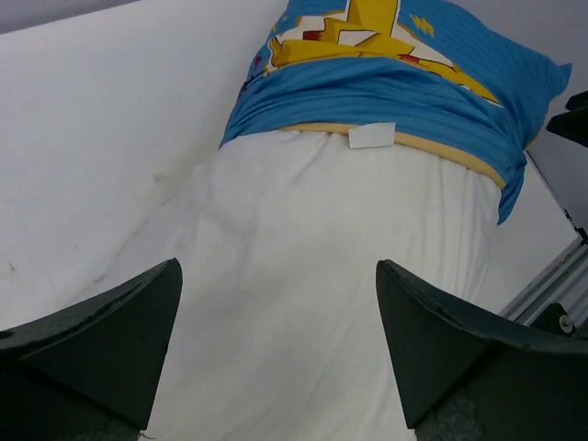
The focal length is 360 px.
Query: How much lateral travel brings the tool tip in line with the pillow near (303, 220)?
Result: 1.3 cm to the right, more or less.
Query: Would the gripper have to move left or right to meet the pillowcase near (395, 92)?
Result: It's right for the pillowcase near (395, 92).
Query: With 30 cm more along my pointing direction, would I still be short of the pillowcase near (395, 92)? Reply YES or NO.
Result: NO
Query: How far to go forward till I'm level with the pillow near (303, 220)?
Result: 10.2 cm along the approach axis.
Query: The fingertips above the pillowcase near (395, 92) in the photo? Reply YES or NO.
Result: NO.
